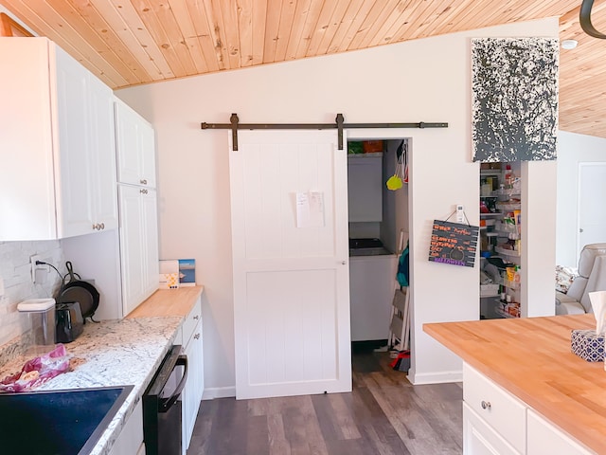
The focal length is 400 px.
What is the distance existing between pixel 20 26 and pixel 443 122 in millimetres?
2704

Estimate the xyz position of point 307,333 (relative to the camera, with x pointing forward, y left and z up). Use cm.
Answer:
(303, -3, -80)

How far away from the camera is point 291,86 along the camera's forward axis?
9.80 ft

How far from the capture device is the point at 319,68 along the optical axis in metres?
3.01

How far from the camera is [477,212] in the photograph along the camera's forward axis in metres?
3.18

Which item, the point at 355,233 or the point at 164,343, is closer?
the point at 164,343

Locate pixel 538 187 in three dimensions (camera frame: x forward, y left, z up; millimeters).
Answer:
(3176, -1881, 322)

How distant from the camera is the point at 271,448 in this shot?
7.82ft

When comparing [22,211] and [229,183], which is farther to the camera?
[229,183]

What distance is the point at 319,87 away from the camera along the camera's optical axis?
9.88 ft

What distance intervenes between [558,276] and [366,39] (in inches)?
136

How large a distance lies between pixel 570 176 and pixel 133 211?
19.9ft

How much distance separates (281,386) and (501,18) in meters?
3.20

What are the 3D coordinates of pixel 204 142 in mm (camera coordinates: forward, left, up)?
(2965, 731, 633)

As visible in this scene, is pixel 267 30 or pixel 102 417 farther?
pixel 267 30

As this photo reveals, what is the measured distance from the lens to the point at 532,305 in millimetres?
3238

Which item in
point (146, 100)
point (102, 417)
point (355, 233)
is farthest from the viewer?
point (355, 233)

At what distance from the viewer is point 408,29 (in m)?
2.83

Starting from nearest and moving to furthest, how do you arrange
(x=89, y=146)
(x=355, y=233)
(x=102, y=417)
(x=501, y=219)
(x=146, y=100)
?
(x=102, y=417) < (x=89, y=146) < (x=146, y=100) < (x=501, y=219) < (x=355, y=233)

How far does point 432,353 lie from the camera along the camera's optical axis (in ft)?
10.4

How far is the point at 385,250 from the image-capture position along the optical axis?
4.21m

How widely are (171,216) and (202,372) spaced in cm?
116

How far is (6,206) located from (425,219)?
2.67 metres
